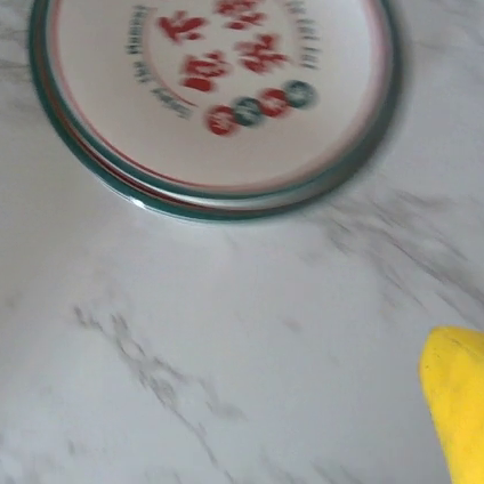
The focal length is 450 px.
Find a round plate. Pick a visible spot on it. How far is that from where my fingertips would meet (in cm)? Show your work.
Where the fingertips would meet: pixel (197, 347), depth ≈ 9.5 cm
Round plate: pixel (150, 53), depth ≈ 23.7 cm
Ahead = object depth - fingertip depth = 23.7 - 9.5 = 14.2 cm
Right of the fingertips ≈ -2.4 cm
Down from the fingertips ≈ -11.2 cm
Straight-line distance = sqrt(ahead^2 + right^2 + down^2) = sqrt(14.2^2 + (-2.4)^2 + (-11.2)^2) = 18.2 cm
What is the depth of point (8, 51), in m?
0.25
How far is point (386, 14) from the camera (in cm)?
24.2
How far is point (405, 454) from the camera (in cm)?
21.9
